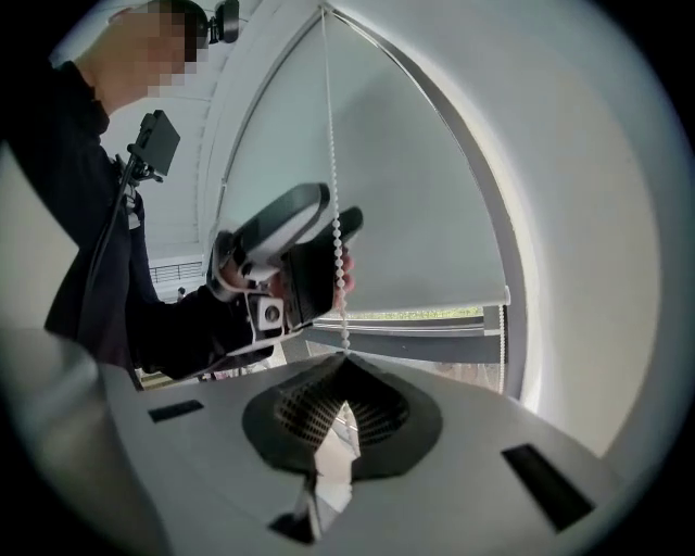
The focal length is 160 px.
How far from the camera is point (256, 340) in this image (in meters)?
0.133

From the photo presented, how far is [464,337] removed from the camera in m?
0.273

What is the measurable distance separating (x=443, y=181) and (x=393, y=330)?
33.4 centimetres

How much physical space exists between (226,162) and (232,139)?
0.928 ft

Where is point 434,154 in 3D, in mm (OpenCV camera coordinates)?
(145, -202, 218)

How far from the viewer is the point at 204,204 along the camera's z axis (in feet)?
5.645

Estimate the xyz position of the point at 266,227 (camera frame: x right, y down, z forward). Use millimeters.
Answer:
(-60, -36, 113)

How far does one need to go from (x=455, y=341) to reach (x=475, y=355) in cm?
5.1

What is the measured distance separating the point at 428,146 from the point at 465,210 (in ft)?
0.418

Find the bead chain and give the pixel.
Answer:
(330, 131)

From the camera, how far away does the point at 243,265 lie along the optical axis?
136mm

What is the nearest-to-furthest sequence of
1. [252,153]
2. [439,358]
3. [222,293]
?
[222,293] → [439,358] → [252,153]

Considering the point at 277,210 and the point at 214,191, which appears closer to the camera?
the point at 277,210

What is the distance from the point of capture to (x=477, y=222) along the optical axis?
207 millimetres

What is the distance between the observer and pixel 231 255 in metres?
0.134

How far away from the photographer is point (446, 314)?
0.314 meters

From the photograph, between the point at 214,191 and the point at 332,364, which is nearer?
the point at 332,364

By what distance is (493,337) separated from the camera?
231 mm
